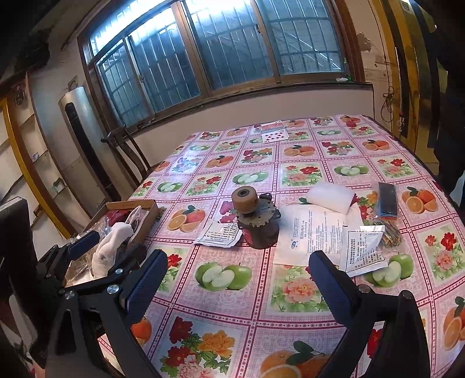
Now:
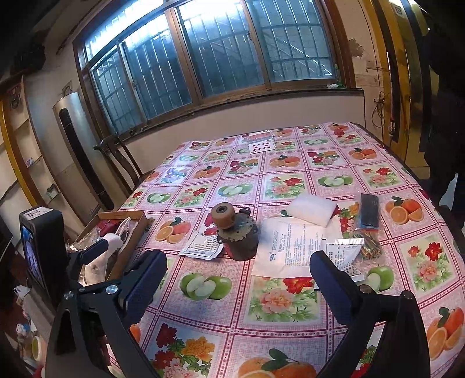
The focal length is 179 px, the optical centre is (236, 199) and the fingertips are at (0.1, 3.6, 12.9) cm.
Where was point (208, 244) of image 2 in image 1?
[225, 232]
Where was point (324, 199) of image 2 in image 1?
[342, 188]
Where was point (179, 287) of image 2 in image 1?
[194, 277]
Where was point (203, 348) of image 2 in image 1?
[222, 343]
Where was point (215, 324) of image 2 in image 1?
[235, 317]
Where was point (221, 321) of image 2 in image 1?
[242, 313]
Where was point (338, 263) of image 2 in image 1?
[361, 250]
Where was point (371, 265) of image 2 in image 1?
[392, 253]
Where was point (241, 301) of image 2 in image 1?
[262, 291]
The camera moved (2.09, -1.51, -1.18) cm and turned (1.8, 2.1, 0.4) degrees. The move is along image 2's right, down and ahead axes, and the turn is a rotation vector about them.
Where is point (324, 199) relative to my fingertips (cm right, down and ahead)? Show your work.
In image 1: (342, 188)
Lens distortion: too large to triangulate
Estimated depth ≈ 31.5 cm
Right of the camera ≈ 16.8 cm
Down from the camera ≈ 0.0 cm
Offset = (right, down, depth) − fingertips = (16.8, 0.0, 31.5) − (0.1, 3.6, 12.9) = (16.7, -3.6, 18.6) cm
Between the fingers? no
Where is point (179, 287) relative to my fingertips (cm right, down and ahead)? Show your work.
In image 1: (194, 277)
Lens distortion: too large to triangulate
Estimated depth ≈ 26.1 cm
Right of the camera ≈ -9.5 cm
Down from the camera ≈ 14.6 cm
Offset = (right, down, depth) − fingertips = (-9.5, 14.6, 26.1) − (0.1, 3.6, 12.9) = (-9.6, 11.0, 13.2) cm
Between the fingers? no
